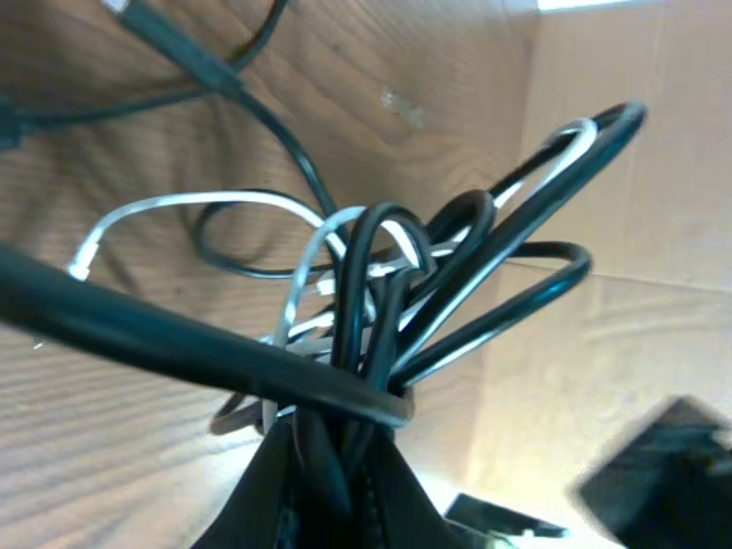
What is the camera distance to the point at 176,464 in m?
0.22

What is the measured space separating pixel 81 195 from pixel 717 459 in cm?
26.7

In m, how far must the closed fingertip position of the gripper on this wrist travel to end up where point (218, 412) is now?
0.16

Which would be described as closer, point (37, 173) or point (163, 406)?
point (37, 173)

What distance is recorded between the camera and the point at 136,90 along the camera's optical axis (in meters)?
0.17

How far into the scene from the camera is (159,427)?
8.11 inches

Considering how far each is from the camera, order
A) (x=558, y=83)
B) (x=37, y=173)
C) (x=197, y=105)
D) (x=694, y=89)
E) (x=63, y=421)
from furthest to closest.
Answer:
1. (x=558, y=83)
2. (x=694, y=89)
3. (x=197, y=105)
4. (x=63, y=421)
5. (x=37, y=173)

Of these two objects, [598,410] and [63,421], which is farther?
[598,410]

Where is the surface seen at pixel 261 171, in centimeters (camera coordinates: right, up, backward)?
(-5.3, 5.1, -24.4)

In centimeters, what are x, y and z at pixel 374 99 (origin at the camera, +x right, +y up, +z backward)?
(0.5, 12.0, -34.2)

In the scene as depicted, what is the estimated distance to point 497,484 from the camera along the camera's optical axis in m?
0.85

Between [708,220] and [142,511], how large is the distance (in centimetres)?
80.2

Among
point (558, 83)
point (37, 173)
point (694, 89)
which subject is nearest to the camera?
point (37, 173)

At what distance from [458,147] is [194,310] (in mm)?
398

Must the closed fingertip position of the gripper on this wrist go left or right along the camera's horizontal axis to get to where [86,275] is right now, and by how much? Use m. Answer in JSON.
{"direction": "left", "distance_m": 0.090}

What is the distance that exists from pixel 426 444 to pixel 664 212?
1.612 feet

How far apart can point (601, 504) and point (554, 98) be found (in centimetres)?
74.6

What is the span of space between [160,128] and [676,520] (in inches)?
10.19

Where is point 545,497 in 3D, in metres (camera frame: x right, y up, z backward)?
(0.289, -0.364, -0.824)

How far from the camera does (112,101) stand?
0.16 m

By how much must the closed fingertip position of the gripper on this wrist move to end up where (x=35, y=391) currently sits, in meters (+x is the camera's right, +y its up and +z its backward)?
(-0.101, -0.005, -0.059)

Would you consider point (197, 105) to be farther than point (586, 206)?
No

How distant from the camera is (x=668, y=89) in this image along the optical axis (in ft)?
2.46

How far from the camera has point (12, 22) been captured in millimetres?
132

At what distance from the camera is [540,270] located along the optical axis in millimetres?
810

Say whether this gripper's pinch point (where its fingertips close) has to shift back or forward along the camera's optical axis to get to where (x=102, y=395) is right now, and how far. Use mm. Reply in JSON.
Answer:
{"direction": "forward", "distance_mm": 83}

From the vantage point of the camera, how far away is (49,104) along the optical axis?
145 millimetres
